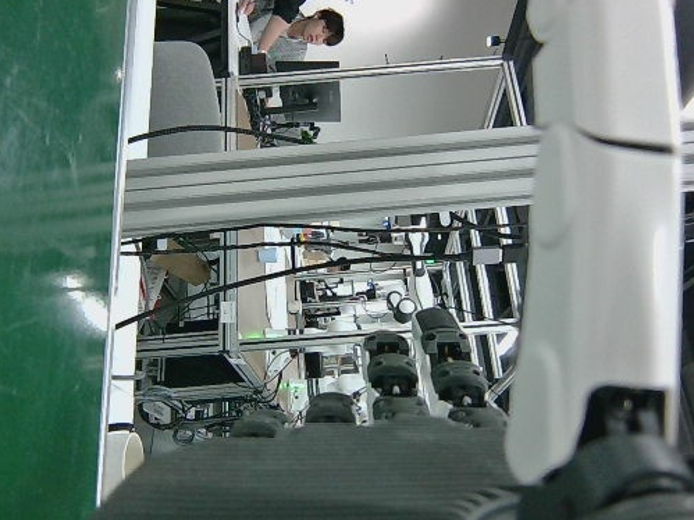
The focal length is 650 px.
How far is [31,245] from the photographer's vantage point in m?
0.263

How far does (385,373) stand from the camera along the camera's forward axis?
22.3cm

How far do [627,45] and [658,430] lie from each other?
0.149 ft

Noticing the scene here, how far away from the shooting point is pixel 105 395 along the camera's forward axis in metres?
0.331

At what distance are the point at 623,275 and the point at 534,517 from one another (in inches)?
1.11

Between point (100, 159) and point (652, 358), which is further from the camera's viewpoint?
point (100, 159)

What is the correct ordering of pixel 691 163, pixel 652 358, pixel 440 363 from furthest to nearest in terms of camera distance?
pixel 691 163, pixel 440 363, pixel 652 358

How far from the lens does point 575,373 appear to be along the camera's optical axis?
2.78 inches

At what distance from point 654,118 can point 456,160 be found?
463mm

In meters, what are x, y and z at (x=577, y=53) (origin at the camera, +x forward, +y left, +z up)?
(0.082, -0.029, 0.026)

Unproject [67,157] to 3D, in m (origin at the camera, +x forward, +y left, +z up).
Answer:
(0.307, 0.135, 0.049)

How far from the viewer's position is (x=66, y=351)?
0.947 ft

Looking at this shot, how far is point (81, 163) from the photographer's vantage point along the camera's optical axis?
0.323m

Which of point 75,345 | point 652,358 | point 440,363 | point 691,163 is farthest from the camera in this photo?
point 691,163

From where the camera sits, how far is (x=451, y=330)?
0.236m

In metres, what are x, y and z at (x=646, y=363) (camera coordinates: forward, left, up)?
(0.068, -0.031, -0.011)

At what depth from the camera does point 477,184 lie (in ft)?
1.730

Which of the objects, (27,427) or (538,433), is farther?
(27,427)

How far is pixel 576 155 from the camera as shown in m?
0.076

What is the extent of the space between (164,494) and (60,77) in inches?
10.91

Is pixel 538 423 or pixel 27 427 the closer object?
pixel 538 423

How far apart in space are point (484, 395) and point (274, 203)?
336mm

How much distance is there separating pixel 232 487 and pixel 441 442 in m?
0.030
